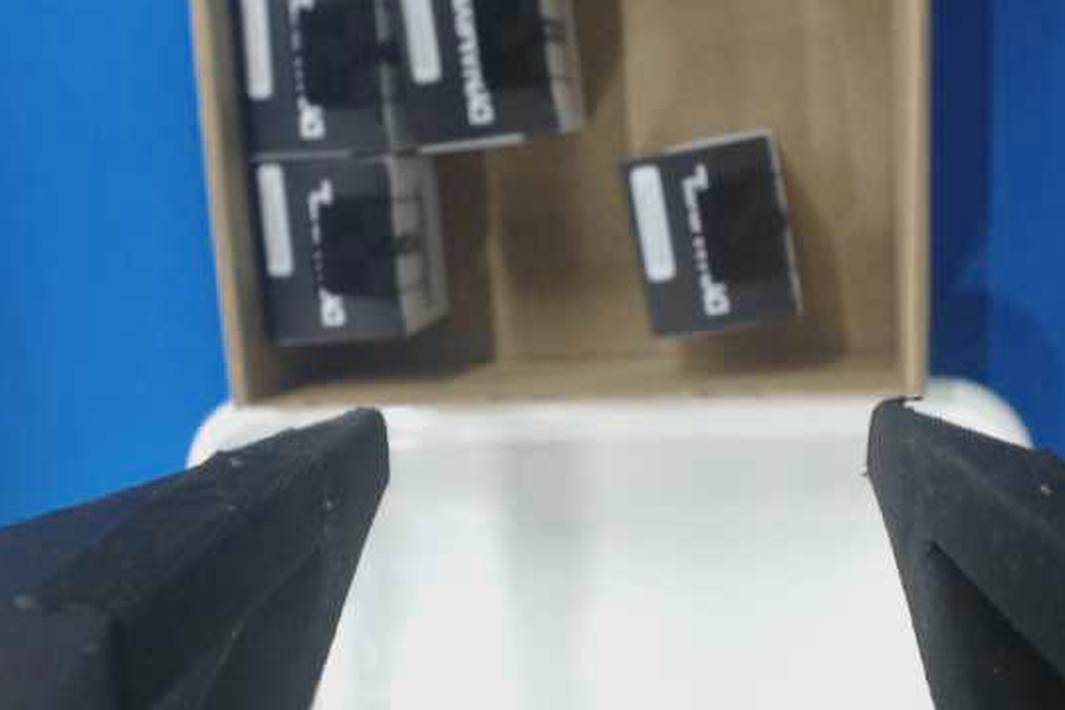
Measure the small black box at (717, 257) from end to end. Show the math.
Actual size ~ 5.7 cm
Opposite edges: (697, 144), (730, 327)
Size in the image = sqrt((730 - 697)**2 + (327 - 144)**2) = 186 px
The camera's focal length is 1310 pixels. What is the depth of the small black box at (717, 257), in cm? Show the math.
Depth = focal length * actual size / size in the image = 1310 * 5.7 / 186 = 40.1 cm
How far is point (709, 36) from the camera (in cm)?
44.1
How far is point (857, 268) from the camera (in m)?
0.450
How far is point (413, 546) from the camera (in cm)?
49.5
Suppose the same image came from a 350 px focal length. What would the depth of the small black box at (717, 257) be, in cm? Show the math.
Depth = focal length * actual size / size in the image = 350 * 5.7 / 186 = 10.7 cm
